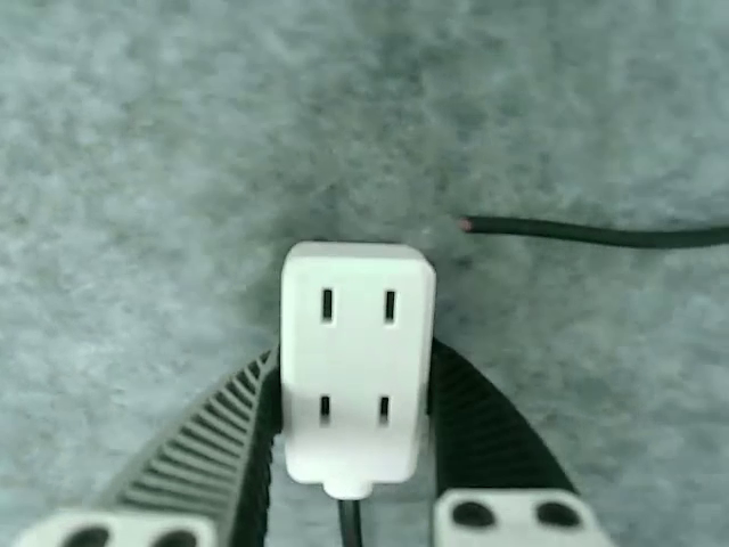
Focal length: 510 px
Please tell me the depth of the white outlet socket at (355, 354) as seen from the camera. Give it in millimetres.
102 millimetres
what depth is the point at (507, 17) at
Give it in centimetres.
10.0 centimetres
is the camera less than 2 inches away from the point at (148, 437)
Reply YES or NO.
NO
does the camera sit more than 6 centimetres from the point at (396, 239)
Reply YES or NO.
YES
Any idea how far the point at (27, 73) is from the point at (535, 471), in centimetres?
11.8 centimetres
